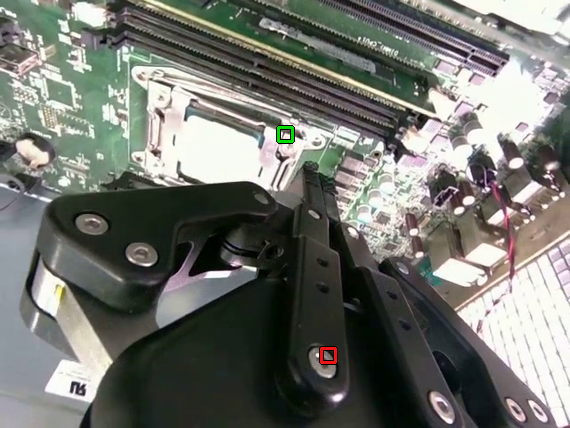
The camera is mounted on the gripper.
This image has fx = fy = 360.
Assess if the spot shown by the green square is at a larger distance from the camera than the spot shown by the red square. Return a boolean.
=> True
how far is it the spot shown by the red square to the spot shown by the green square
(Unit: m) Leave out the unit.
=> 0.134
